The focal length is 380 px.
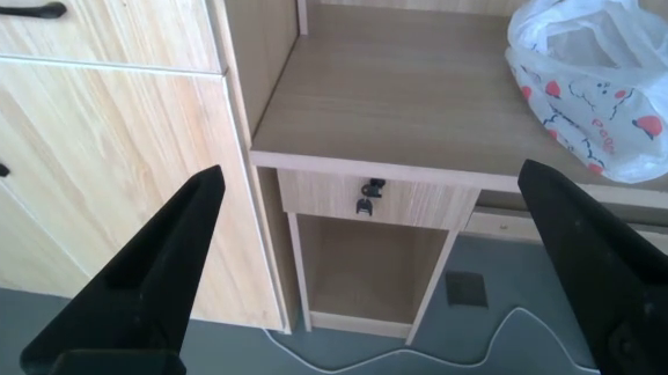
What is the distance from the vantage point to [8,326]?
3.206 feet

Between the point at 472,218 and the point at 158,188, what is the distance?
469 mm

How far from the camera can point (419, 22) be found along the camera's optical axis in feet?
2.343

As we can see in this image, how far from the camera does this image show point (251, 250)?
0.664 meters

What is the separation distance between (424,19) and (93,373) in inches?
30.58

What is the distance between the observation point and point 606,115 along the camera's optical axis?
443 millimetres

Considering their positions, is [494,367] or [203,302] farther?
[494,367]

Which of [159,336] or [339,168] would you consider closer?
[159,336]

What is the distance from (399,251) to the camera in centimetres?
100.9

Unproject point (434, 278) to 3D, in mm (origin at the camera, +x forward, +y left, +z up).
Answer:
(713, -191, -173)

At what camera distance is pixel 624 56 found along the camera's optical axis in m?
0.553

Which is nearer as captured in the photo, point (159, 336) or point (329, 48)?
point (159, 336)

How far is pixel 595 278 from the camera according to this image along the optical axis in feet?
0.293

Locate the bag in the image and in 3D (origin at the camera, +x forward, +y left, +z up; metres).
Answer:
[613, 81], at (0.430, -0.316, 0.120)

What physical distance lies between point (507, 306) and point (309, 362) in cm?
55.0

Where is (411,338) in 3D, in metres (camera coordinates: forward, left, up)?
(0.925, -0.191, -0.372)

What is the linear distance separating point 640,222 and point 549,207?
56.5cm

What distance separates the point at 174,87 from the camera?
0.434 meters
